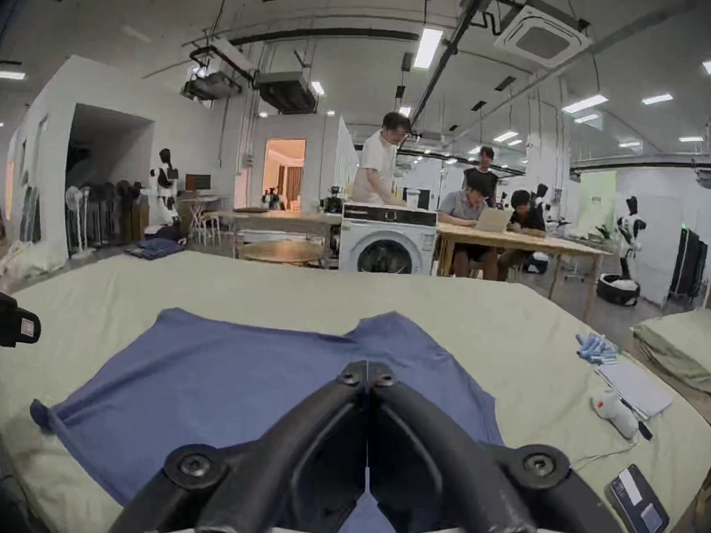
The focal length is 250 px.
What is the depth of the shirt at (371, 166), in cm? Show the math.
Actual size ≈ 27.0 cm
Edge pixels: (359, 165), (392, 170)
Size in the image = √((392 - 359)² + (170 - 165)²) = 33 px
Distance = focal length × actual size / size in the image = 250 × 27.0 / 33 = 204.5 cm
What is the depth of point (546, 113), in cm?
483.5
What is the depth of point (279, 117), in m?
5.75
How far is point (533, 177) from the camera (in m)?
5.52
